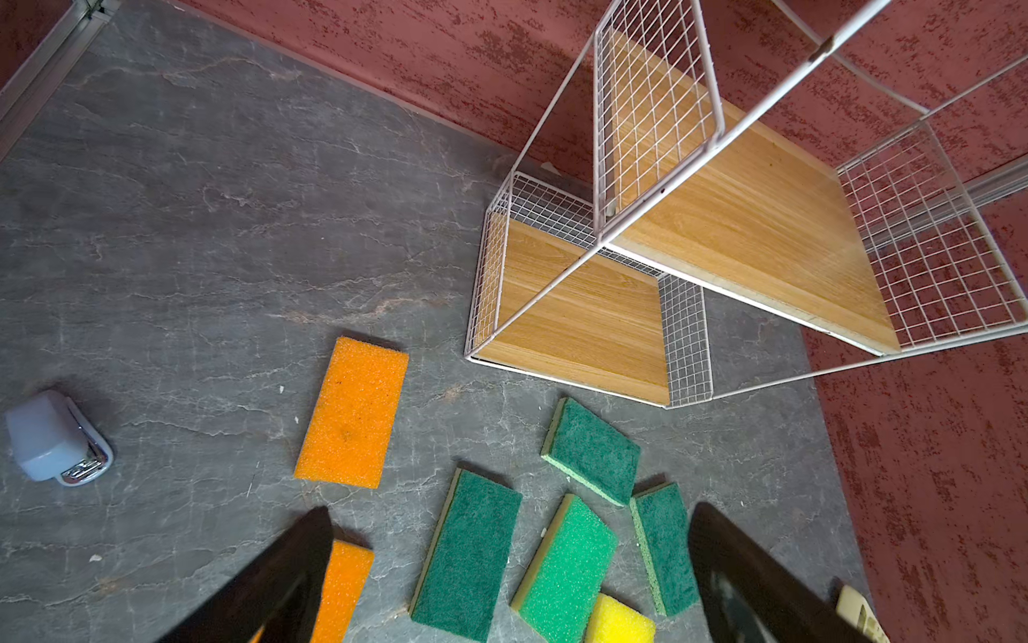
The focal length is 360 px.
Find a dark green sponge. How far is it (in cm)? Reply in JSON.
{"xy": [587, 449], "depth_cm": 41.3}
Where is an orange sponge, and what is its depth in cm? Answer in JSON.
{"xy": [355, 411], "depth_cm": 32.4}
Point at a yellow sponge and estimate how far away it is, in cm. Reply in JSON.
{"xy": [626, 619], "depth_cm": 37.0}
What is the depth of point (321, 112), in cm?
43.1
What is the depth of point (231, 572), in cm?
27.1
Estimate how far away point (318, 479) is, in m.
0.30
